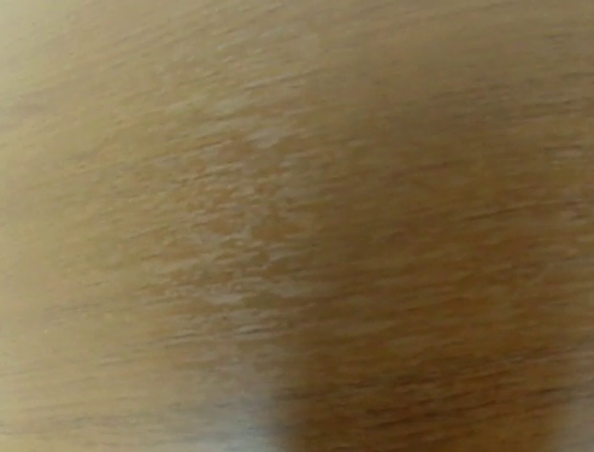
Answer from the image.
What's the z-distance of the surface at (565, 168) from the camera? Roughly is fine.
Around 0.08 meters.
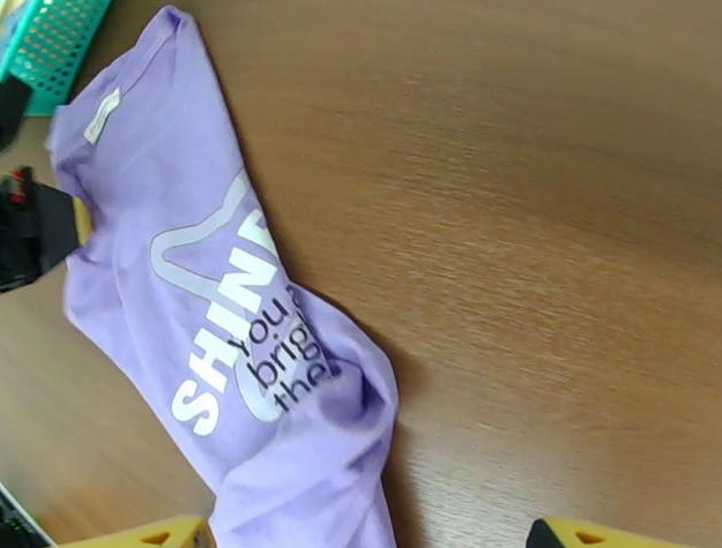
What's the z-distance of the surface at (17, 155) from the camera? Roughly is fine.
Around 0.43 meters.
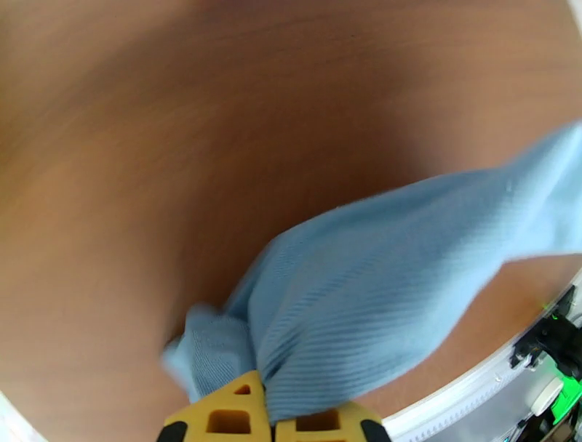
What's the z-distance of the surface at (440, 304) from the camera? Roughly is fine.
Around 0.07 meters.
